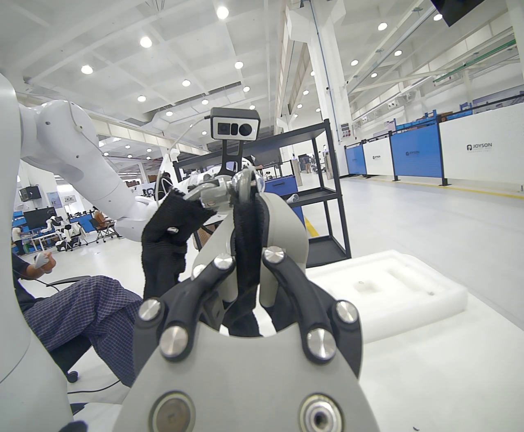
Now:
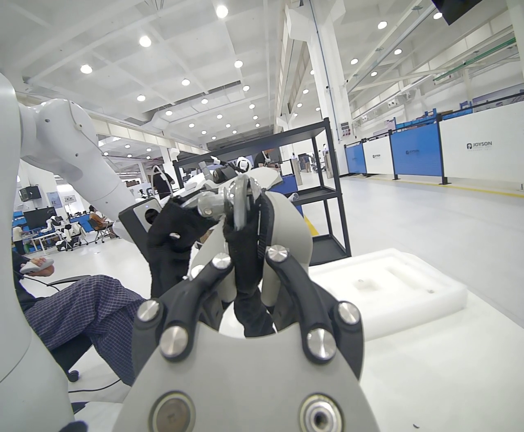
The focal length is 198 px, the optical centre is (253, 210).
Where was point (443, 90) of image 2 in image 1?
[444, 91]
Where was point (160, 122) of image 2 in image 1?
[160, 123]
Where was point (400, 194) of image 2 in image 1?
[400, 195]
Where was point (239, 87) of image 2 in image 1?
[240, 88]
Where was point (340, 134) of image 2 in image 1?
[340, 135]
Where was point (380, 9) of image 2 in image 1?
[380, 11]
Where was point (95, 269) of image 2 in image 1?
[95, 269]
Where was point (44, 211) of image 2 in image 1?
[43, 211]
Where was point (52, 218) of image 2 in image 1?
[52, 218]
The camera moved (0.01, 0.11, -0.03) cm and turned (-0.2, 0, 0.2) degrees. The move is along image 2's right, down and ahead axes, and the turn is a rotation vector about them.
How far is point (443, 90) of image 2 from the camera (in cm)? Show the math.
Match in image 1: (444, 91)
Lens distortion: too large to triangulate
Depth ≈ 411.7 cm
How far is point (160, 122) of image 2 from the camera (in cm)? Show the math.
Match in image 1: (160, 123)
Lens distortion: small
With the camera's turn undone = (160, 123) rotated by (0.2, 0, -0.2) degrees = (160, 123)
Parallax in y = 123 − 122 = 1 px, too small to triangulate
Depth ≈ 668.9 cm
